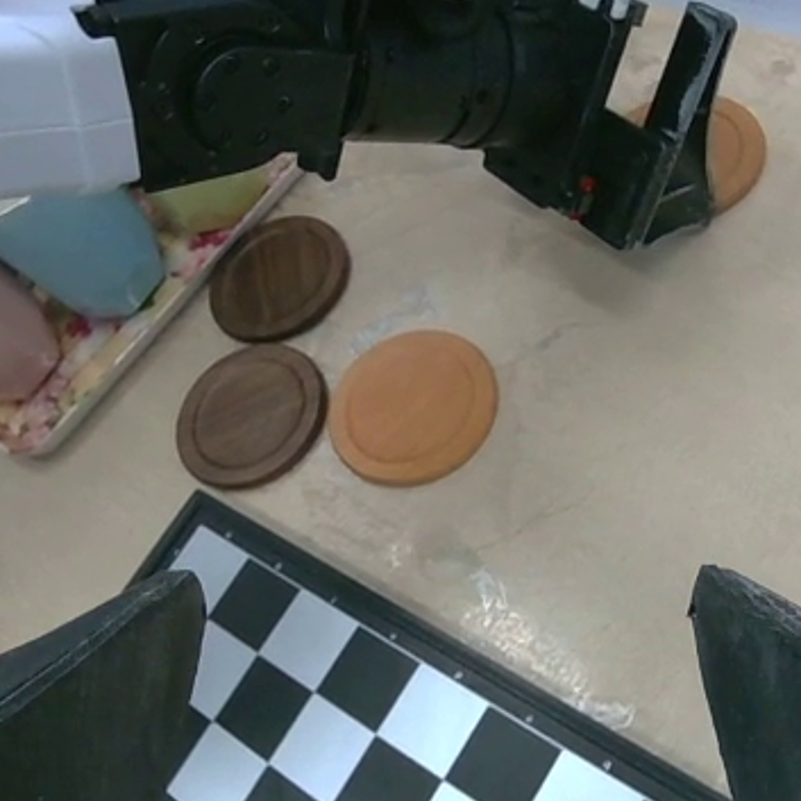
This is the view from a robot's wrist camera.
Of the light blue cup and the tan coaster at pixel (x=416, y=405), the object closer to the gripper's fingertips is the tan coaster.
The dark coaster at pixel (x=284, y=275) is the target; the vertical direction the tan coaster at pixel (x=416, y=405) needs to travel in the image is up.
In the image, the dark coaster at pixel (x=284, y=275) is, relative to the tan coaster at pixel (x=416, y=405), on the left.
